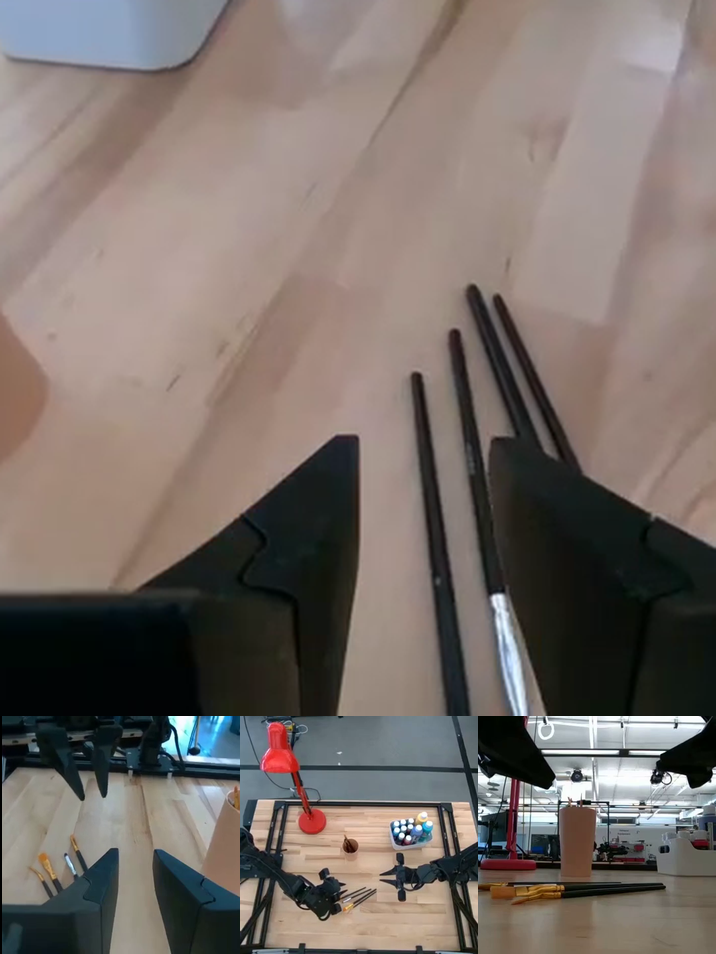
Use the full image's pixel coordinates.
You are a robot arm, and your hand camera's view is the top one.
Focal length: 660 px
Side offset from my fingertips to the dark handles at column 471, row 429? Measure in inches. Right: 1.1 in.
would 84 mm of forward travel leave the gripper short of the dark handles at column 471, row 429 Yes.
